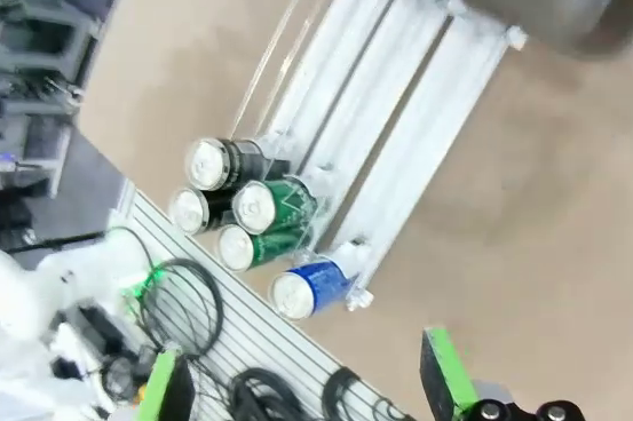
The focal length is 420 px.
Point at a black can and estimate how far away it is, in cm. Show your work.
Location: (197, 212)
Opposite edges: (201, 191), (201, 232)
Apparent size = 232 - 191 = 41 px
True size ≈ 4.5 cm
Distance from the camera = focal length × true size / apparent size = 420 × 4.5 / 41 = 46.1 cm
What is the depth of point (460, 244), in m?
0.467
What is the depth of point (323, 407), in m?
0.742
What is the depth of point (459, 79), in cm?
43.5
